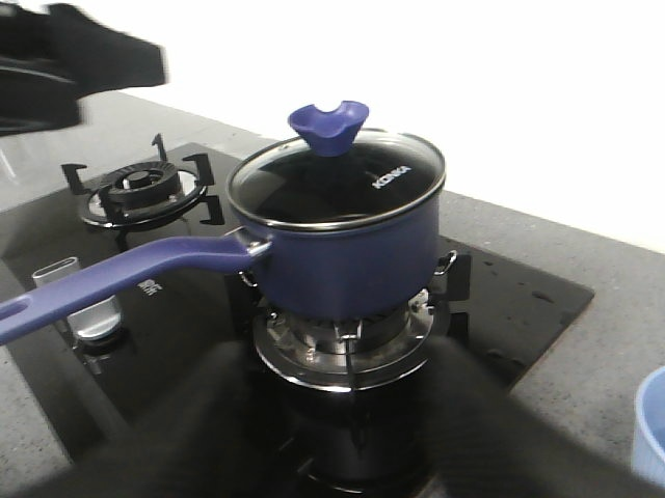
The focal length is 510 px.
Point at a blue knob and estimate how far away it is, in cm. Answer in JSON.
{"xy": [328, 132], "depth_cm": 37.7}
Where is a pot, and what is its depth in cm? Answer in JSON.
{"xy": [351, 225], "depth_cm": 33.0}
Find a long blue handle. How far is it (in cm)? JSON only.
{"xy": [49, 303], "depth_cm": 26.6}
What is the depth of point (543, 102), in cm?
53.1
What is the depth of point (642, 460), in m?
0.241
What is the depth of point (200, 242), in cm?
32.8
